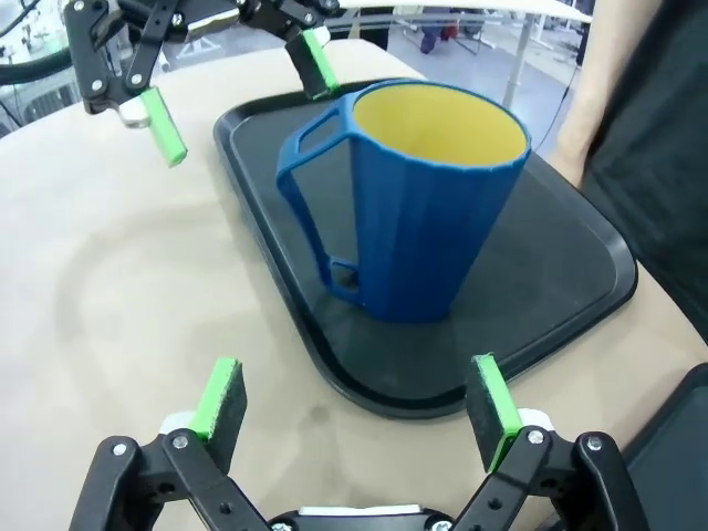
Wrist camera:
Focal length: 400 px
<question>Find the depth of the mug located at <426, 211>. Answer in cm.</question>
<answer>15.2 cm.</answer>
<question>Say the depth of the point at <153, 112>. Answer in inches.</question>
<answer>6.1 in.</answer>
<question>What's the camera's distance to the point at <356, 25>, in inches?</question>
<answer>50.2 in.</answer>
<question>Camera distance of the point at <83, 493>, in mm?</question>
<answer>69 mm.</answer>
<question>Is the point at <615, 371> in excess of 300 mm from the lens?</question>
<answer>Nope.</answer>
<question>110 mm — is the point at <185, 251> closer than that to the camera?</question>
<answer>Nope.</answer>
